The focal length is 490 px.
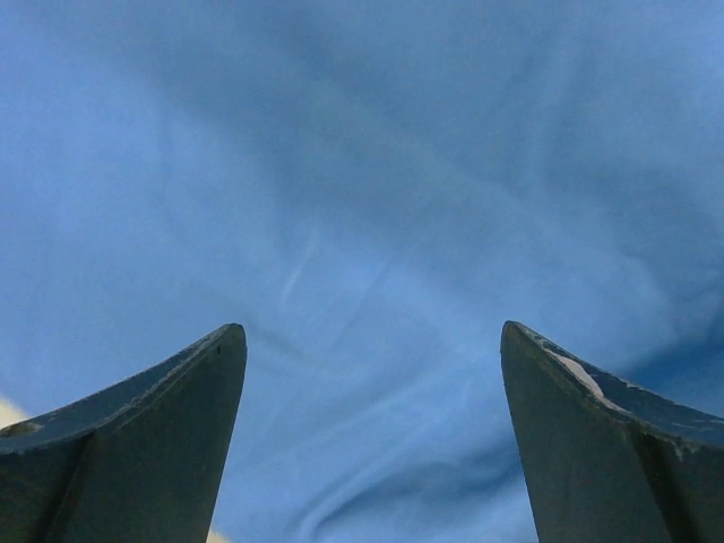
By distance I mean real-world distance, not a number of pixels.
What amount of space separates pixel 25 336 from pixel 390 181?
0.232 m

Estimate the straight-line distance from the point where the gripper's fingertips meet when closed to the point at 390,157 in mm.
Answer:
72

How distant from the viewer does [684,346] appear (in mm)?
200

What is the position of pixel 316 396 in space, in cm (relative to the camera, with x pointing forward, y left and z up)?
(25.8, 2.4, -6.6)

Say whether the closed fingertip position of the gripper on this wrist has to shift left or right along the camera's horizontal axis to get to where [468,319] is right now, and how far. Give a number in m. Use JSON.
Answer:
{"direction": "right", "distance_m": 0.044}

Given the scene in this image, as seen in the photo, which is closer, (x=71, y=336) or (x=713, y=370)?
(x=713, y=370)

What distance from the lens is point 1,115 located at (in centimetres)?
21.0

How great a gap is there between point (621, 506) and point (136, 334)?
24.6 cm

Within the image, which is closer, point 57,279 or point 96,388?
point 57,279

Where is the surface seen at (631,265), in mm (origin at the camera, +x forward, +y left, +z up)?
(187, -106, 2)

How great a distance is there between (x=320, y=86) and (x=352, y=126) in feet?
0.058

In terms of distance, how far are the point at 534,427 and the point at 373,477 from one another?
18.9 cm

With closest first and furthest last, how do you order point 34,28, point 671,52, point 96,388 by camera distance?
point 671,52 < point 34,28 < point 96,388

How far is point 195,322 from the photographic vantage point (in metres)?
0.249

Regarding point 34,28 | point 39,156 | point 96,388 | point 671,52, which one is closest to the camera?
point 671,52

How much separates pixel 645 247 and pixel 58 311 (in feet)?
0.933

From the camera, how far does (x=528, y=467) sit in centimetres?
11.9

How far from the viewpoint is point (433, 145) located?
179 millimetres

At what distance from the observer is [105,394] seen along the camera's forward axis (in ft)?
0.308

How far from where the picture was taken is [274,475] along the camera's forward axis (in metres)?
0.301

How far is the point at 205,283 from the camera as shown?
0.234 metres

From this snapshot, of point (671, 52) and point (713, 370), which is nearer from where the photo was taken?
point (671, 52)

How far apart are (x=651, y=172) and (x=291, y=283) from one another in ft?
0.495

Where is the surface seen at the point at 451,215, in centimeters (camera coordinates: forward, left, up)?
(19.2, -3.6, 2.2)

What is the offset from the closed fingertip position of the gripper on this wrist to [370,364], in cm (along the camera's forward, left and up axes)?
(9.1, -0.1, -2.7)

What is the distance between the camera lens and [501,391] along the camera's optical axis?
23.2cm

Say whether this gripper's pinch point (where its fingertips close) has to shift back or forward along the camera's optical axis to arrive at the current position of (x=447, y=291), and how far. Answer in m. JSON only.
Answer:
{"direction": "forward", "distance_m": 0.061}
